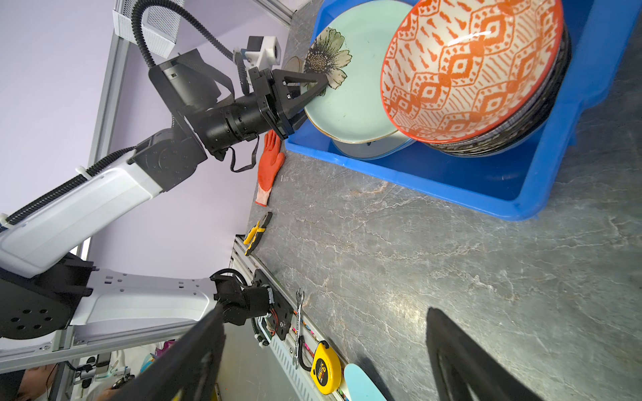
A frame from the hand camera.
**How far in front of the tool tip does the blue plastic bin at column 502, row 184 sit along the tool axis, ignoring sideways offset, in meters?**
0.149 meters or so.

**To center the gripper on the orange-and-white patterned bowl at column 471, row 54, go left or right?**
Easy: right.

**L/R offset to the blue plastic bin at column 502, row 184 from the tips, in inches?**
Just about 7.3 inches to the right.

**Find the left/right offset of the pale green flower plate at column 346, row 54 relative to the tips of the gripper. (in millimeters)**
36 millimeters to the right, roughly.

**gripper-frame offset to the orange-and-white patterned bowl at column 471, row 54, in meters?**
Shift 0.128 meters to the right, 0.100 meters up and 0.158 meters forward.

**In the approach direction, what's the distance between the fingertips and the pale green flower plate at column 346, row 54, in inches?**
That'd be 12.5 inches.

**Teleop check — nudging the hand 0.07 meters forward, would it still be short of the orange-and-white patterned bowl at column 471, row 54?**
yes

